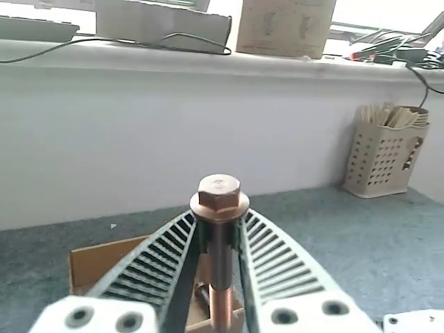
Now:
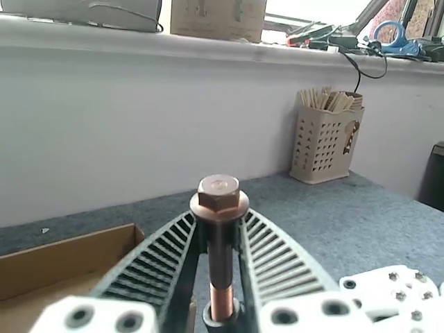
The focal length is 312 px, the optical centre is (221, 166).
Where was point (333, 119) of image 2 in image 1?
[394, 135]
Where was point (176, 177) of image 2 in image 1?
hidden
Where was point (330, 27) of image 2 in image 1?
[398, 40]
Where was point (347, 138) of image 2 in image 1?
[408, 154]
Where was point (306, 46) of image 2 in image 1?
[371, 61]
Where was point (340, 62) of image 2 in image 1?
[406, 77]
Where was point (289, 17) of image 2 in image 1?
[356, 25]
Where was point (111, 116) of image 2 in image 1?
[178, 127]
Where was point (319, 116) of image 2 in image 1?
[378, 132]
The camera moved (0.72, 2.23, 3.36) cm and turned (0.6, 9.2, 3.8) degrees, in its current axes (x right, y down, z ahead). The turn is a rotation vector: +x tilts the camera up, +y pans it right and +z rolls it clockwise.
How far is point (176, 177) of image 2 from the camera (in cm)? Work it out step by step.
Match in image 1: hidden, so can't triangulate
Estimated depth ≈ 57.1 cm
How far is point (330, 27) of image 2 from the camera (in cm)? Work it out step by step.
Match in image 1: (398, 40)
Lens distortion: small
Without the rotation = (398, 40) rotated by (-0.6, -9.2, -3.8) degrees = (329, 43)
Disparity in y = 43 − 27 = 16 px
Pixels from centre = 43 − 166 = -123 px
Depth = (focal length × move down − pixels from centre × move ahead) ÷ disparity = (312 × 2.23 − (-123) × 3.36) ÷ 16 = (695.76 − (-413.28)) ÷ 16 = 1109.04 ÷ 16 = 69.3 cm
